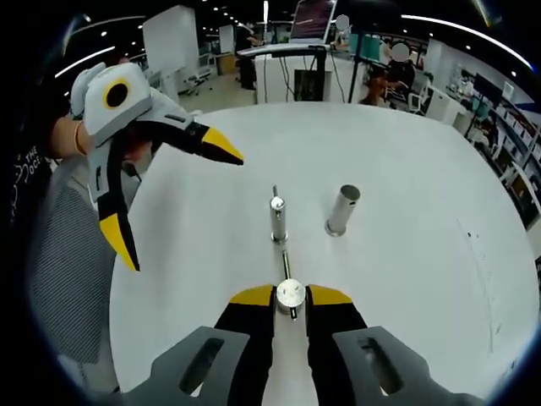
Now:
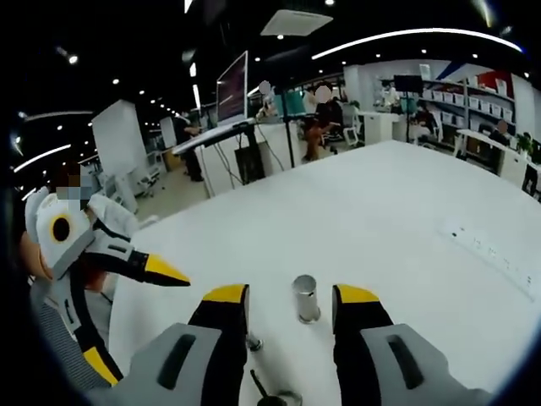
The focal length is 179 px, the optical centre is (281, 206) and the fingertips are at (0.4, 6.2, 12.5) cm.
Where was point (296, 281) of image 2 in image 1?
[341, 188]
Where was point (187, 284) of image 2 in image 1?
[239, 163]
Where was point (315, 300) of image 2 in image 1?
[350, 213]
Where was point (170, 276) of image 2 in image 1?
[225, 150]
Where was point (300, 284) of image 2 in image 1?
[344, 192]
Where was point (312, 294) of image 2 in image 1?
[353, 204]
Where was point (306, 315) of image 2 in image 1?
[333, 227]
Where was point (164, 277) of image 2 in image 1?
[218, 151]
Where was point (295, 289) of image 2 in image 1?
[341, 195]
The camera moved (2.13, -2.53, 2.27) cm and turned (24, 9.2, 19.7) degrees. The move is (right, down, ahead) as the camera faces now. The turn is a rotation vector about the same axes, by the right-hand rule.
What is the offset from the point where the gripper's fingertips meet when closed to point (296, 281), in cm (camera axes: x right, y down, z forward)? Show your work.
In image 1: (341, 188)
Lens distortion: too large to triangulate
Depth ≈ 13.9 cm
Right of the camera ≈ 1.2 cm
Down from the camera ≈ 6.2 cm
From the fingertips = (right, down, depth) - fingertips = (1.2, 6.2, 13.9) - (0.4, 6.2, 12.5) = (0.8, 0.0, 1.4) cm
Would the fingertips close on that exact spot? maybe
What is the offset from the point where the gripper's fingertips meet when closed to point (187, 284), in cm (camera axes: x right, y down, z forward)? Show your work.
In image 1: (239, 163)
Lens distortion: too large to triangulate
Depth ≈ 14.2 cm
Right of the camera ≈ -9.0 cm
Down from the camera ≈ 7.4 cm
From the fingertips = (right, down, depth) - fingertips = (-9.0, 7.4, 14.2) - (0.4, 6.2, 12.5) = (-9.4, 1.2, 1.7) cm
Would the fingertips close on that exact spot? no
